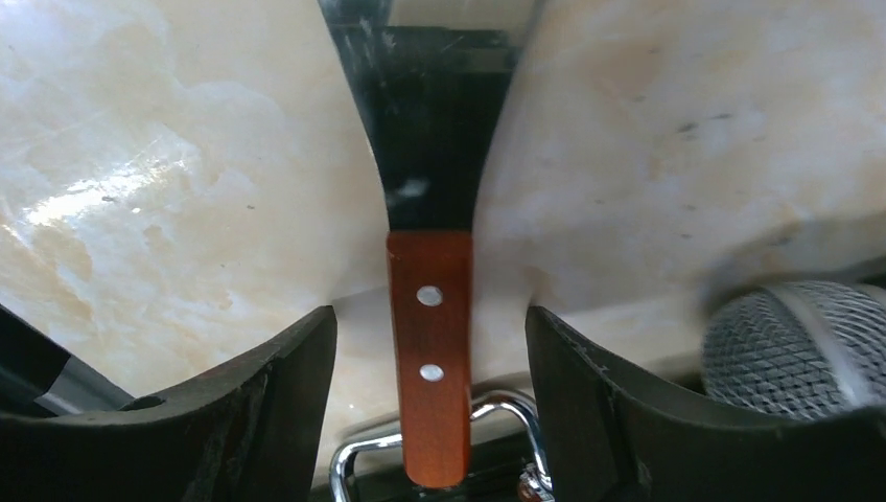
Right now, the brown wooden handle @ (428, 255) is 0.04 m from the gripper tips.
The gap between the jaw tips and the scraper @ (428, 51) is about 0.08 m.
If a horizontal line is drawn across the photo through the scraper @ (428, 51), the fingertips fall below it.
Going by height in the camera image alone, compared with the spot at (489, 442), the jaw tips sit higher.
